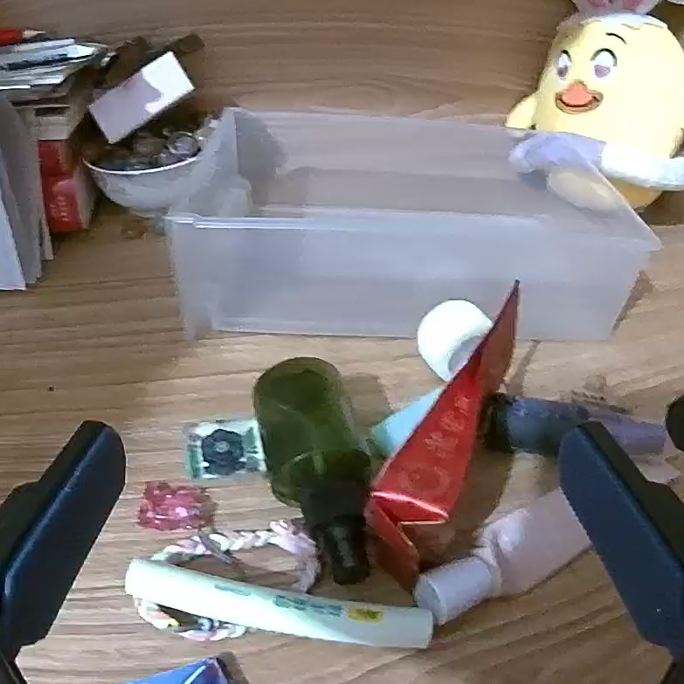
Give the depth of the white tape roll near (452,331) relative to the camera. Roughly 10.1 inches from the viewpoint.
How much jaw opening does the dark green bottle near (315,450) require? That'd be about 1.5 inches.
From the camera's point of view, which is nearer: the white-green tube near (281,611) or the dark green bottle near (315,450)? the white-green tube
